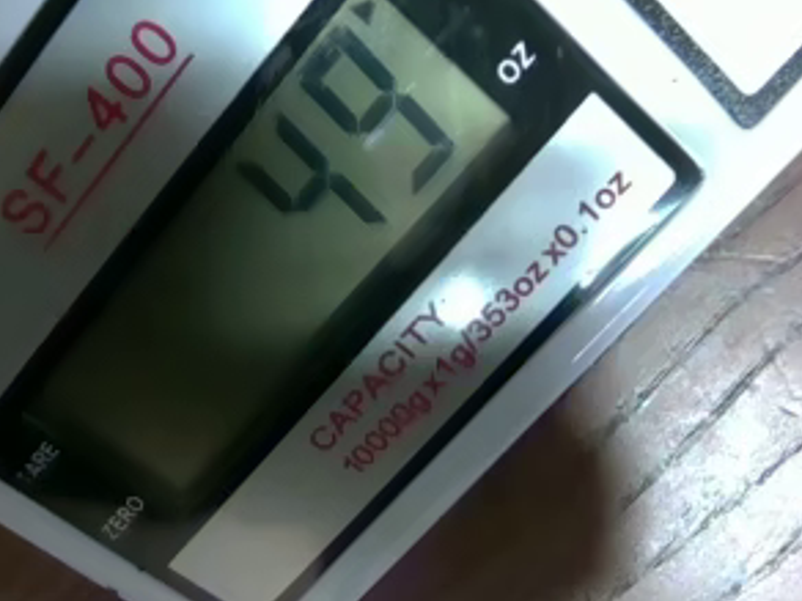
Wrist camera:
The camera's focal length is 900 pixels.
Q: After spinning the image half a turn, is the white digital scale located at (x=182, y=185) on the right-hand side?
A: yes
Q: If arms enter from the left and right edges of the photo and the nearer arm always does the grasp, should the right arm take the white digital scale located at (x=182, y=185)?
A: no
